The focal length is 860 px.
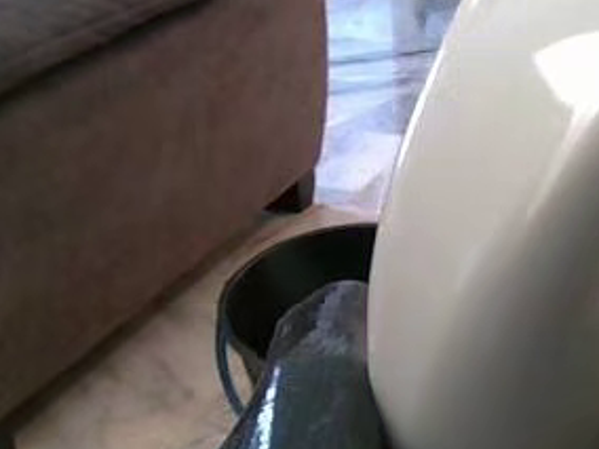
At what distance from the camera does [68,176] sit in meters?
1.01

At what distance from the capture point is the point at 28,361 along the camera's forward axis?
102.1 cm

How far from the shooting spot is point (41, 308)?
3.332 ft

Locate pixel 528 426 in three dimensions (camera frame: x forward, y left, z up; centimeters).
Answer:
(6.0, -1.7, -1.5)

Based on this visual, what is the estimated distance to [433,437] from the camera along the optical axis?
0.06m

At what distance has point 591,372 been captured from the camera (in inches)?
2.38

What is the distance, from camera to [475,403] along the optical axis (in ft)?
0.20

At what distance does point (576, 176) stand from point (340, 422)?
1.04 inches

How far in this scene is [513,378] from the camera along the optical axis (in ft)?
0.19

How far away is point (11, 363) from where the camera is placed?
100.0cm

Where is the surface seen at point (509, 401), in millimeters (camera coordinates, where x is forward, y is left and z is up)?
(60, -15, -13)

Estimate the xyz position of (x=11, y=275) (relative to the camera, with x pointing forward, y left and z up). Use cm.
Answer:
(97.0, 31.3, -5.9)

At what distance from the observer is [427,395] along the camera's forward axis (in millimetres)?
63
